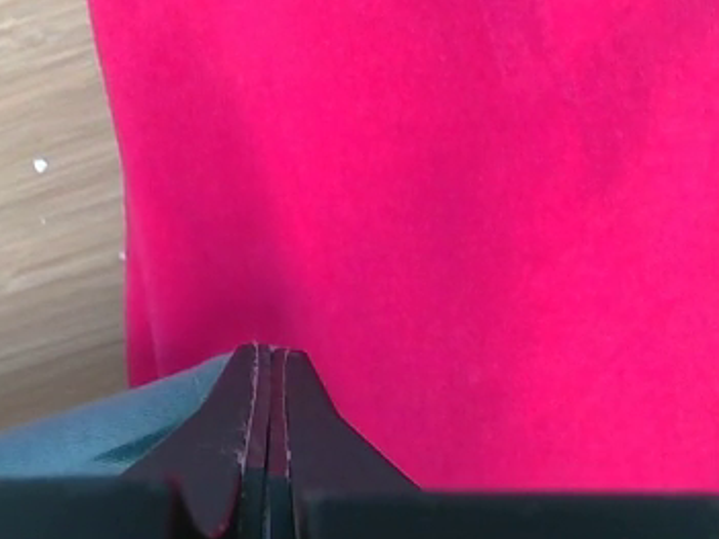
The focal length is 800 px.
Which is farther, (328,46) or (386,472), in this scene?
(328,46)

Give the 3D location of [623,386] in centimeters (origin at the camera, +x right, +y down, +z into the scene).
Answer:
(5.0, 2.2, 15.9)

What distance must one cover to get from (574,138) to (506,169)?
0.014 m

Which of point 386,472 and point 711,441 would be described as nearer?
point 386,472

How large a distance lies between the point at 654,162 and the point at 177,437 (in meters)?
0.108

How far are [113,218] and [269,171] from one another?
3.18 inches

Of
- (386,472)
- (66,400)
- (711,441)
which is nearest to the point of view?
(386,472)

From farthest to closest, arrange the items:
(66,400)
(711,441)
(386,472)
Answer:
(66,400)
(711,441)
(386,472)

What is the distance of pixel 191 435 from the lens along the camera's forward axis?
0.316ft

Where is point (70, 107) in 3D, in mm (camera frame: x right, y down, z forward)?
(-85, -48, 230)

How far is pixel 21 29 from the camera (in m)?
0.230

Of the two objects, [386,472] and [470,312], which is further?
[470,312]

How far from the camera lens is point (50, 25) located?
0.230m

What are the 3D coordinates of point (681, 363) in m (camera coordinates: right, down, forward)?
(0.060, 0.018, 0.157)

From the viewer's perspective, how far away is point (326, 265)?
0.548ft

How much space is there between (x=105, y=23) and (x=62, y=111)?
6.7 cm

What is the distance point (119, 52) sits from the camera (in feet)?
0.561

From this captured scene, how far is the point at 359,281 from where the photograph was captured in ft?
0.546

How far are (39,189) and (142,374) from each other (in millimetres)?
80

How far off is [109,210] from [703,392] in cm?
16.1

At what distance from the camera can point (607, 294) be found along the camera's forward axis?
160 millimetres

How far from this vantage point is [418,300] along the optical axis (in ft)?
0.542

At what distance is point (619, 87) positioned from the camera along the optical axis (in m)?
0.158
